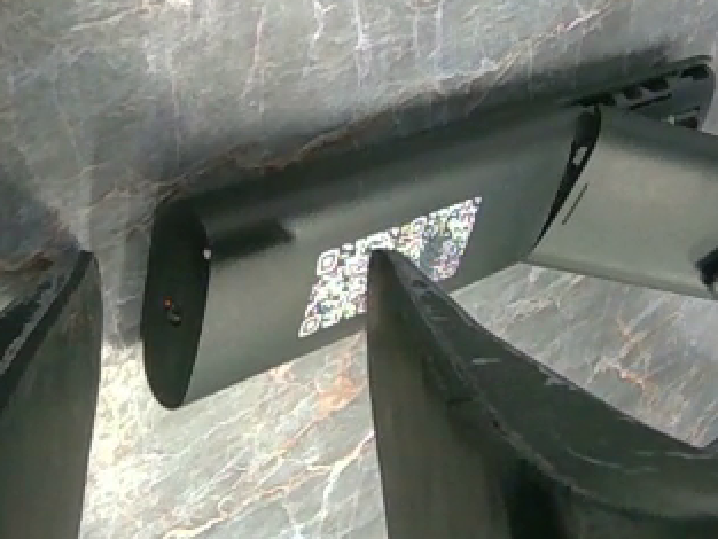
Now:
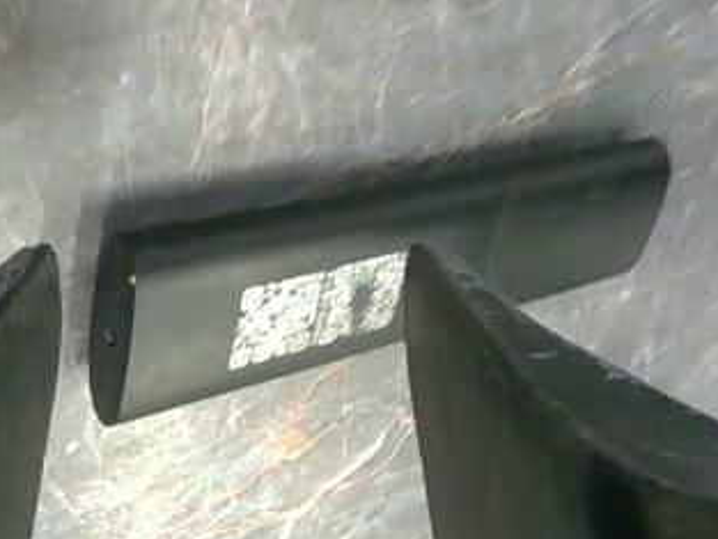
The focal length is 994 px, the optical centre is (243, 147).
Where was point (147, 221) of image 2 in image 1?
[196, 165]
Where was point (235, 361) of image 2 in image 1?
[305, 328]
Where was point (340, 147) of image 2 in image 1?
[397, 67]
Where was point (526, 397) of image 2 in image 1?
on the gripper
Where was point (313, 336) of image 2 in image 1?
hidden
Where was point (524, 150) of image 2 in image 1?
[577, 59]
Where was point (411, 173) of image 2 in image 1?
[467, 91]
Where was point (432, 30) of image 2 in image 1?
out of view
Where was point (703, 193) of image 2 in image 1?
out of view
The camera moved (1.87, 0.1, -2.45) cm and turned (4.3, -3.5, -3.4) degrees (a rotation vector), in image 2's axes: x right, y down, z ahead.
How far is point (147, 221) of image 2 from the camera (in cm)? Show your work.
Match in image 1: (196, 165)
Lens distortion: small
Corrected for the turn = (196, 165) rotated by (-4.3, 3.5, 3.4) degrees = (253, 239)
Parallax in x = 253 − 147 = 106 px
Pixels from centre = 253 − 243 = 10 px
Depth = (focal length × move right − pixels from centre × move ahead) ÷ parallax = (994 × 1.87 − 10 × (-2.45)) ÷ 106 = (1858.78 − (-24.5)) ÷ 106 = 1883.28 ÷ 106 = 17.8 cm
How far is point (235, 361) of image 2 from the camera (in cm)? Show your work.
Match in image 1: (305, 328)
Lens distortion: small
Corrected for the turn = (305, 328) rotated by (-4.3, 3.5, 3.4) degrees = (354, 413)
Parallax in x = 354 − 235 = 119 px
Pixels from centre = 354 − 243 = 111 px
Depth = (focal length × move right − pixels from centre × move ahead) ÷ parallax = (994 × 1.87 − 111 × (-2.45)) ÷ 119 = (1858.78 − (-271.95)) ÷ 119 = 2130.73 ÷ 119 = 17.9 cm
